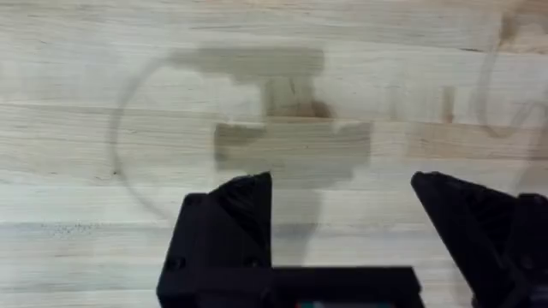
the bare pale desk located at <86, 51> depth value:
13 in.
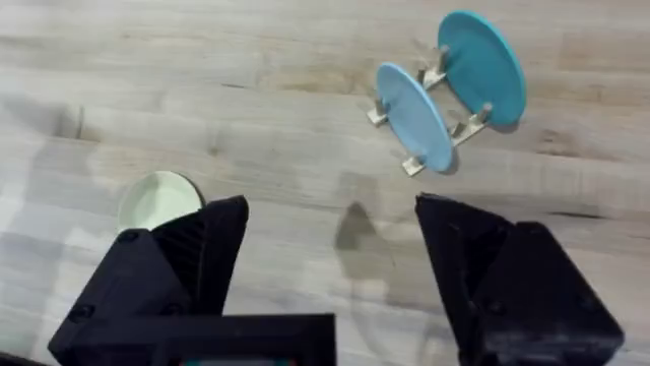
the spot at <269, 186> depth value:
17 in.
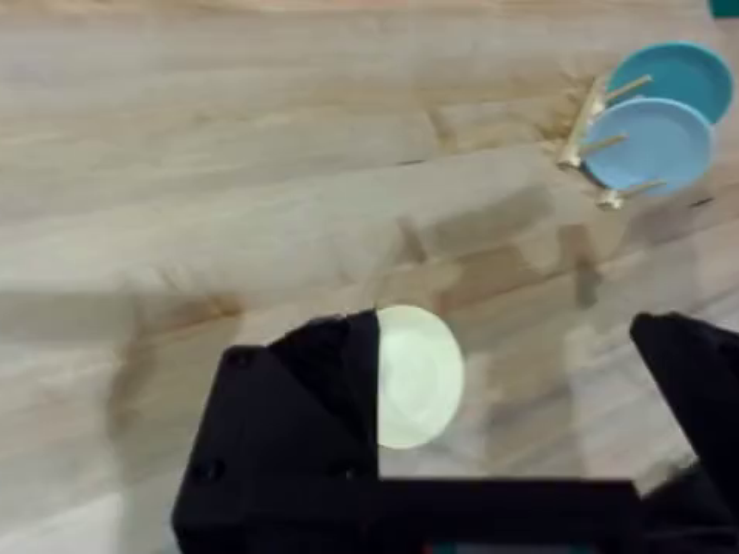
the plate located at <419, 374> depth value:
18 in.
